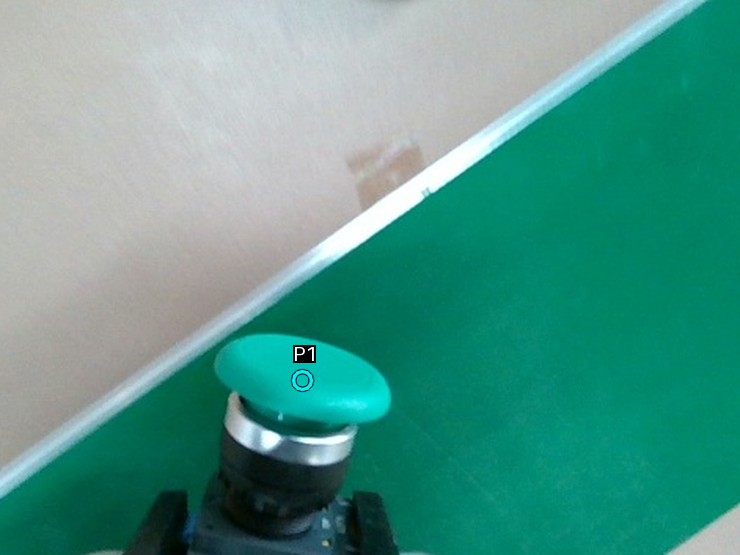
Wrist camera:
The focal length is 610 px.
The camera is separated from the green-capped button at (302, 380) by 0.126 m.
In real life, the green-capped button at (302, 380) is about 0.038 m long.
